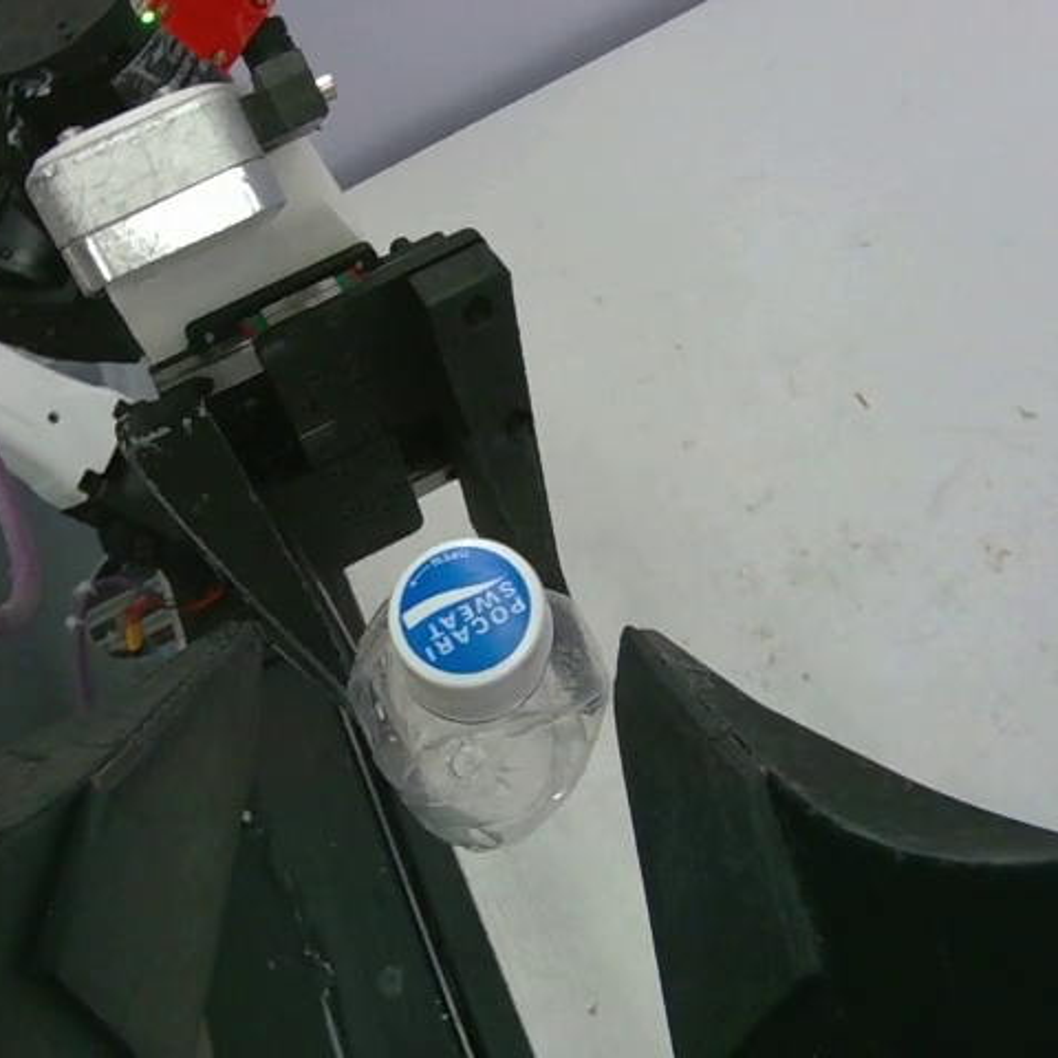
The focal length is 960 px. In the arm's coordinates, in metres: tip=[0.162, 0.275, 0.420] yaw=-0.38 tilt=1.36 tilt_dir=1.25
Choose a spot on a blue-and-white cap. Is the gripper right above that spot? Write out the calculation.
Blue-and-white cap: pixel (470, 611)
Where the gripper would land: (470, 689)
Gap right in the picture: about 0.000 m
Gap up in the picture: about 0.014 m
Picture right, in the arm's axes = (cos(yaw), sin(yaw)) = (cos(-0.38), sin(-0.38)) = (0.929, -0.371)
Picture up, in the arm's axes = (-sin(yaw), cos(yaw)) = (0.371, 0.929)
Move = gap right * picture right + gap up * picture up = 0.000 * (0.929, -0.371) + 0.014 * (0.371, 0.929) = (0.005, 0.013) m
Goal = tip + move = (0.162, 0.275) + (0.005, 0.013) = (0.167, 0.288) m
Distance to move = sqrt(0.005^2 + 0.013^2) = 0.014 m
Lined up (within 0.02 m)? 0.014 < 0.02, so yes
